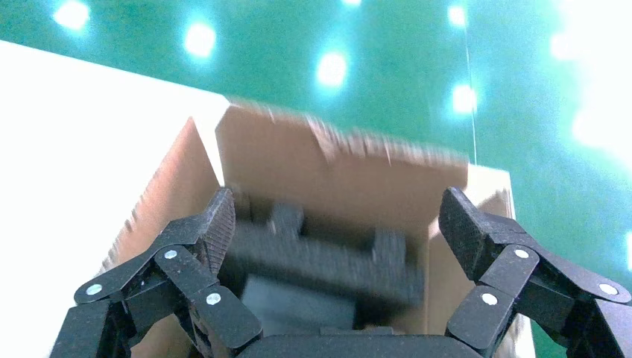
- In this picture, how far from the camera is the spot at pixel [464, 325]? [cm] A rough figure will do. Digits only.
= 7
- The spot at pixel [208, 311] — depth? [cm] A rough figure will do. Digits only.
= 8
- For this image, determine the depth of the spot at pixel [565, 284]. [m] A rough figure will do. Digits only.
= 0.09
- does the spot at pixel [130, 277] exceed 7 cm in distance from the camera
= Yes.
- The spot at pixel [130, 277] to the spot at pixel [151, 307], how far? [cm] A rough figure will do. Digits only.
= 1
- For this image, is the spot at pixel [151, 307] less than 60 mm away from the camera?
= No.
